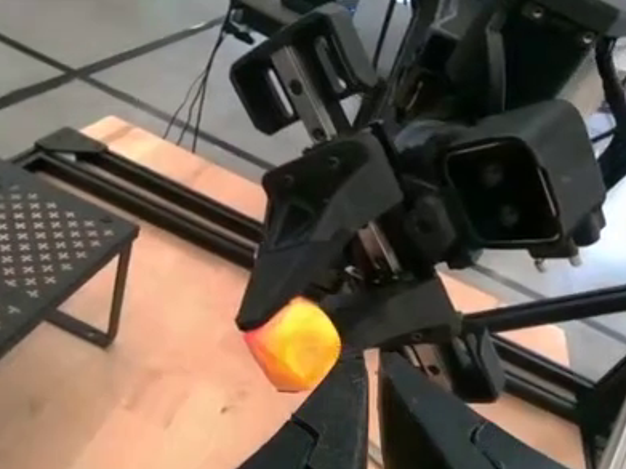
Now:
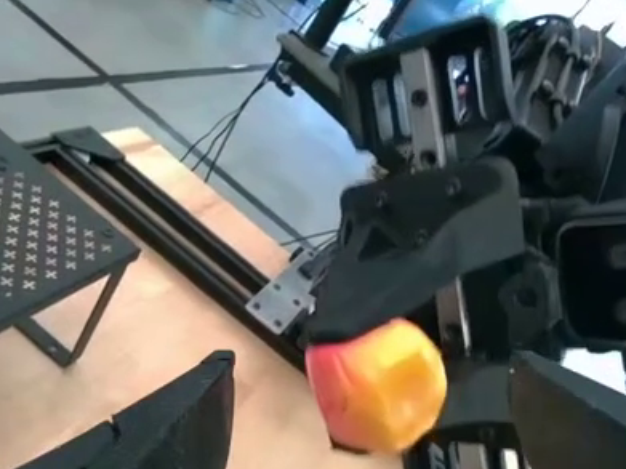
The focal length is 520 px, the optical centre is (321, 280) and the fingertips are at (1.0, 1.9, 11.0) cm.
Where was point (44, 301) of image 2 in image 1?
[66, 292]
